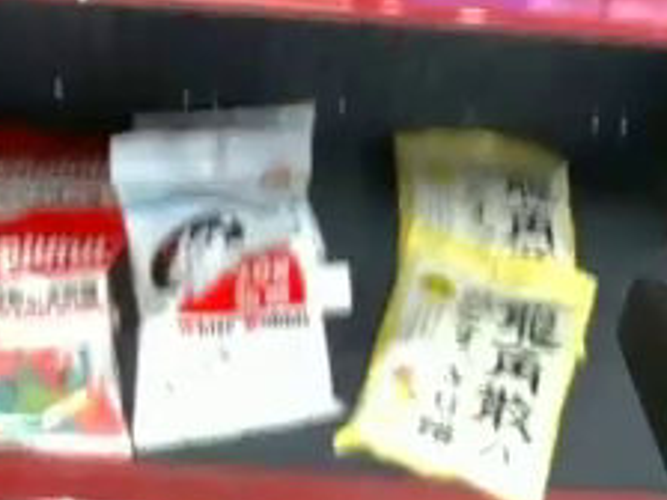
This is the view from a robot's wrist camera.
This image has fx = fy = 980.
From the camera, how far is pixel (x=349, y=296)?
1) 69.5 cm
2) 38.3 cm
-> 1
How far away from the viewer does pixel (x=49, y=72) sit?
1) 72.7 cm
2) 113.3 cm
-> 1
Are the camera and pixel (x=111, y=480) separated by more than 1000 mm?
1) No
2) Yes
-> 1
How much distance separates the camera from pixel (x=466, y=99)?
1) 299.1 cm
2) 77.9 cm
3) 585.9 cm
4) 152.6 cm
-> 2
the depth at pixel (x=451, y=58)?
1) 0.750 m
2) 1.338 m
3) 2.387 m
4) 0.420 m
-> 1
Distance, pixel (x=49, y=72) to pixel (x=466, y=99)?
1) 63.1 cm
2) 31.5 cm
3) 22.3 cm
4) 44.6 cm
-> 2
